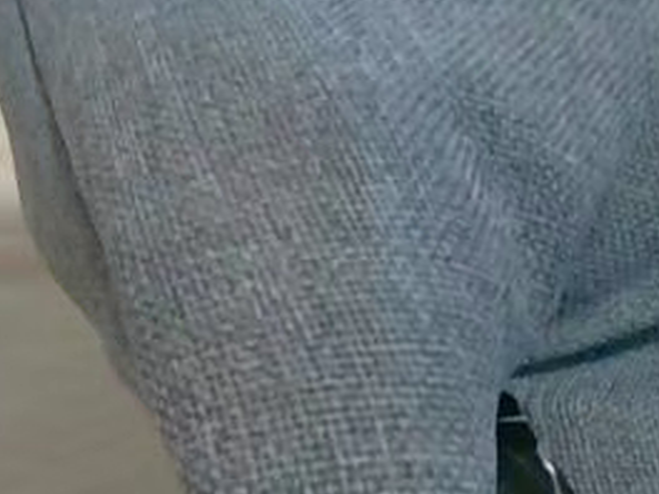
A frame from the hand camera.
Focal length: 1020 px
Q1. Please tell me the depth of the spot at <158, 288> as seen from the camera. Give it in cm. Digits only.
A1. 7.8

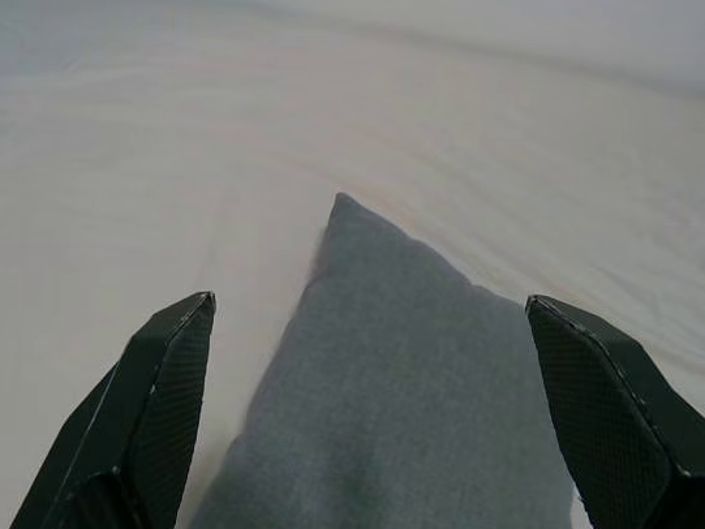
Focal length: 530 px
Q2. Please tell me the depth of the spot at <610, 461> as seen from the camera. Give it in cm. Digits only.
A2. 8.3

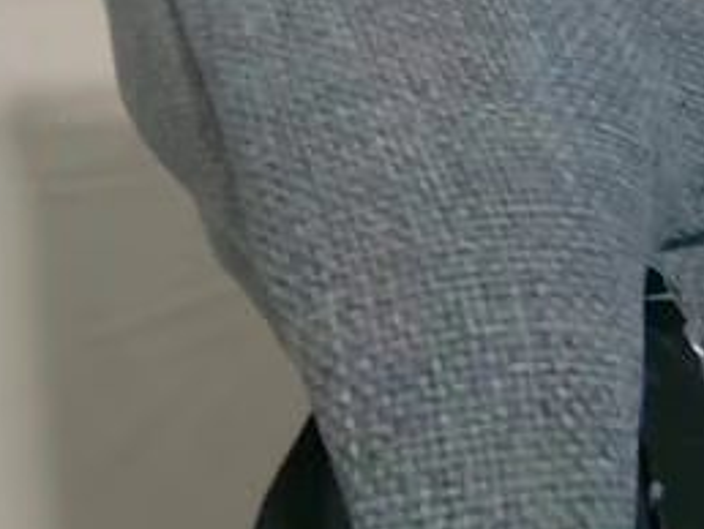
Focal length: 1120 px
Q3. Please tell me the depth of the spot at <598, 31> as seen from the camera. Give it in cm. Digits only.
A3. 9.3

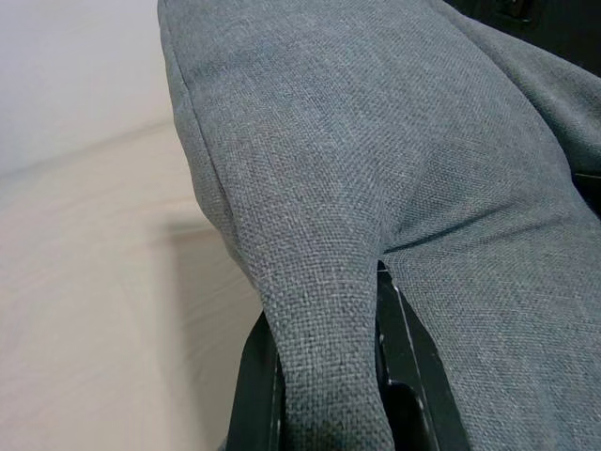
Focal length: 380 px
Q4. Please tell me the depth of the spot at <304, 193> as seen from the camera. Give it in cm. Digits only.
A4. 8.1

